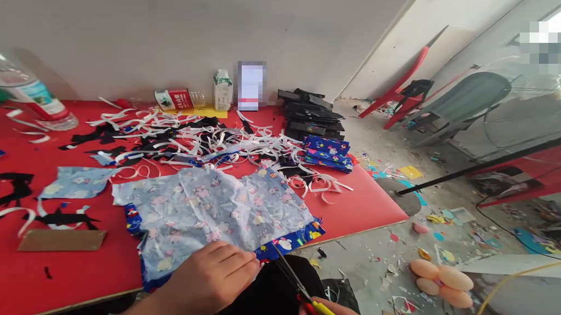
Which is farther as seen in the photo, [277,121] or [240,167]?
[277,121]

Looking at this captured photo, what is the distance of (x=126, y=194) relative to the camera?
264 mm

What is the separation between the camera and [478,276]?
1.165 meters

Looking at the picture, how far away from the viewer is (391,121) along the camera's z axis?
2.262m

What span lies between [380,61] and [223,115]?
8.247ft

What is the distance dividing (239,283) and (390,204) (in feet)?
1.384

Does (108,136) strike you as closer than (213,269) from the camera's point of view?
No

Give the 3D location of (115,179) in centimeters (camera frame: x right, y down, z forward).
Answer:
(-32.2, 5.5, 28.0)

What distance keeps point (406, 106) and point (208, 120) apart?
243.9cm

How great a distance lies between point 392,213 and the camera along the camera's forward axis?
43.2cm

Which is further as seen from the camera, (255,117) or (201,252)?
(255,117)

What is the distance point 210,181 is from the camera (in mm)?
320

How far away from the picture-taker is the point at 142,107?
0.443 metres

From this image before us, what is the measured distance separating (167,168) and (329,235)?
37.7cm

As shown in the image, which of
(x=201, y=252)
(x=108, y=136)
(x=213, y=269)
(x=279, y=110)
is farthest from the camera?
(x=279, y=110)

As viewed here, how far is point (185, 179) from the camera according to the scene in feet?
0.996

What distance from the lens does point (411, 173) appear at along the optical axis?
1.858 m

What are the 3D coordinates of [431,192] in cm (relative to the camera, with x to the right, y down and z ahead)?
(139.5, 46.6, 184.6)

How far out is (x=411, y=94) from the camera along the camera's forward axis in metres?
2.150

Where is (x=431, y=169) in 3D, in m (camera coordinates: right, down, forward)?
(1.548, 0.190, 2.102)

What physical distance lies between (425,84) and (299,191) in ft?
7.533

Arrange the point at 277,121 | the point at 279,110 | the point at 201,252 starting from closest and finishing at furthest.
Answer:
1. the point at 201,252
2. the point at 277,121
3. the point at 279,110

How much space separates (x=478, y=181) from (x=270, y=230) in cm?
297.7
